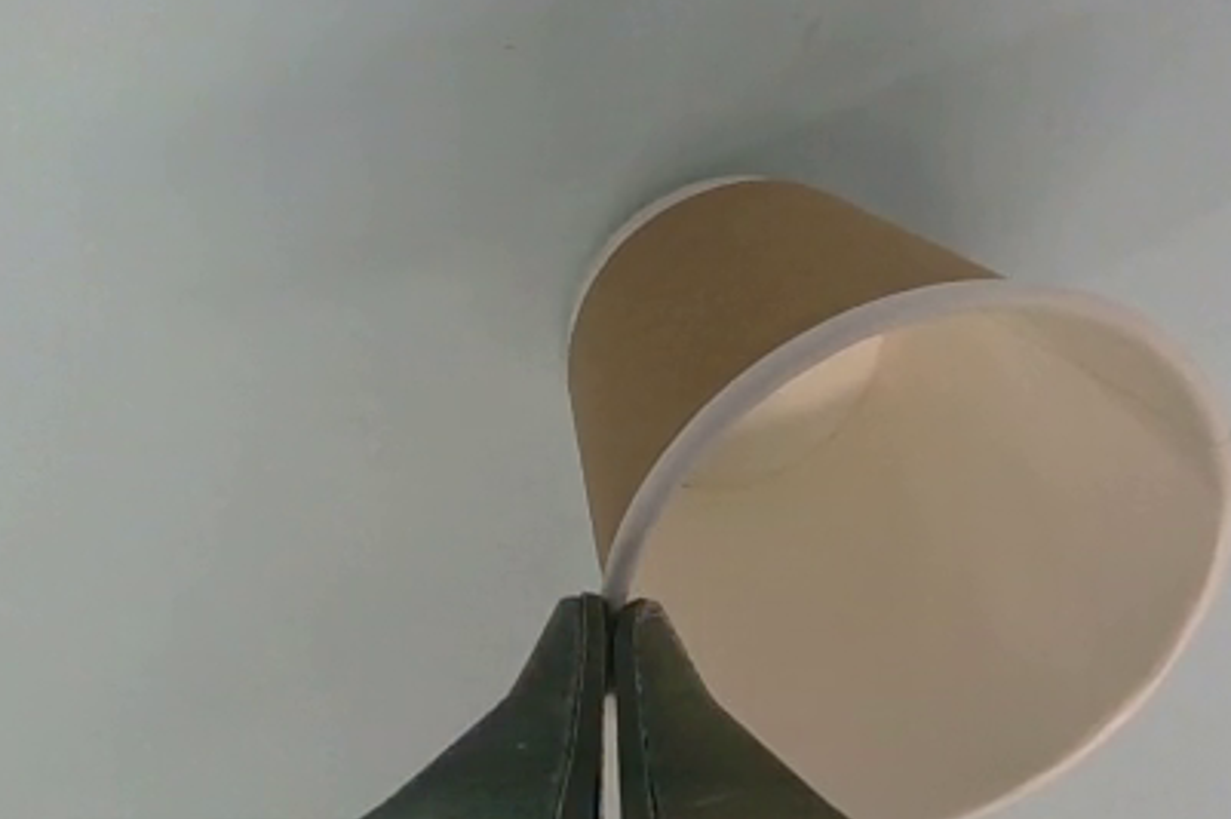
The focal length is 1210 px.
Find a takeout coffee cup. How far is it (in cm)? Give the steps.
Pixel: (919, 492)
Edge pixels: (617, 234), (1144, 699)
Size in the image = sqrt((1144 - 617)**2 + (699 - 234)**2) = 703 px
Real size ~ 11.7 cm
Depth = focal length * real size / size in the image = 1210 * 11.7 / 703 = 20.1 cm
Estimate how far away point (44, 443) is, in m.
0.210
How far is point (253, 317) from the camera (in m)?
0.210
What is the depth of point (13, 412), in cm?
20.6
